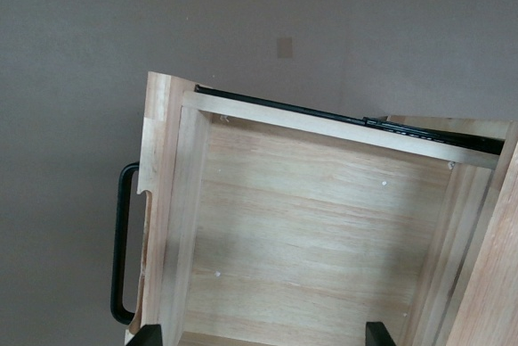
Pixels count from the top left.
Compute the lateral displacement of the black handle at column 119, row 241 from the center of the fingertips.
left by 15 centimeters

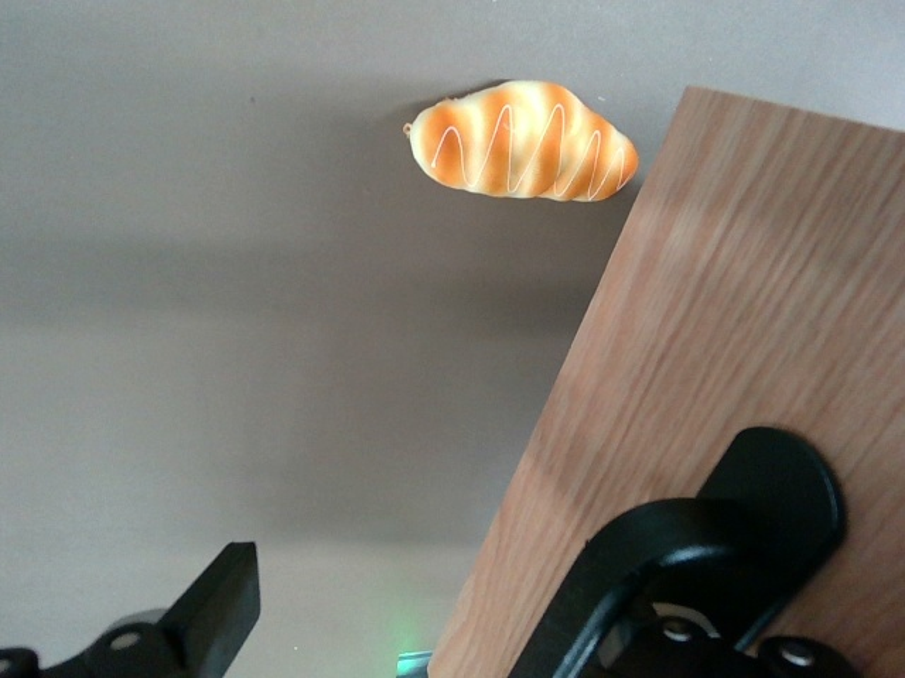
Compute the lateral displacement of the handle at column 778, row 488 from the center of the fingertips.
right by 8 centimeters

